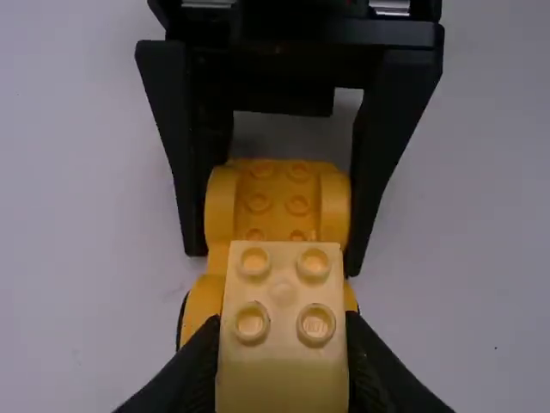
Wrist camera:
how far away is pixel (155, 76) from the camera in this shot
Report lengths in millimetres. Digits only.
111
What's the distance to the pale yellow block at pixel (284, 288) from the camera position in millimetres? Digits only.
89
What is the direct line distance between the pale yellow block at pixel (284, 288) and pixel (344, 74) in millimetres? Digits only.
83
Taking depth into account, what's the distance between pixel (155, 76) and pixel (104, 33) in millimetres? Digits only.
148
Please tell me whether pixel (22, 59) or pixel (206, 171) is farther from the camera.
pixel (22, 59)
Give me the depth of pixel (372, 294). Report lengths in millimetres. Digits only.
142
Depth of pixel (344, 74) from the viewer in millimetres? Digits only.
125
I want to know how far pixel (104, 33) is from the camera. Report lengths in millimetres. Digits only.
217
